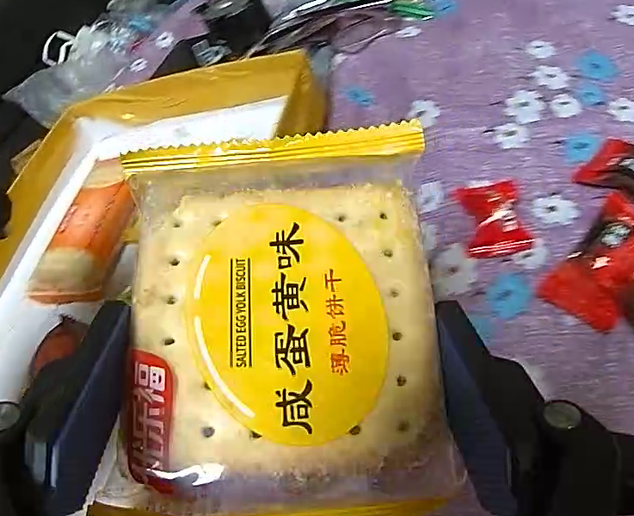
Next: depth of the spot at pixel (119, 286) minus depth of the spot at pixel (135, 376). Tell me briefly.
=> Around 0.205 m deeper.
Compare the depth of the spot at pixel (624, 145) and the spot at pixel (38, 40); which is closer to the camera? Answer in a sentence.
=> The spot at pixel (624, 145) sits closer.
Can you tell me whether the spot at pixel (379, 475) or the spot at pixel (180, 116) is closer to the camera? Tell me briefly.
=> Looks like the spot at pixel (379, 475).
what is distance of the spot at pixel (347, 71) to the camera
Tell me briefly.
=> 0.368 m.
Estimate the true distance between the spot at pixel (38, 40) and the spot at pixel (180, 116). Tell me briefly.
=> Estimated: 1.083 m.
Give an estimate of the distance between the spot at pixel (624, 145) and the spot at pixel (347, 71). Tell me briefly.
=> Straight line: 0.210 m.
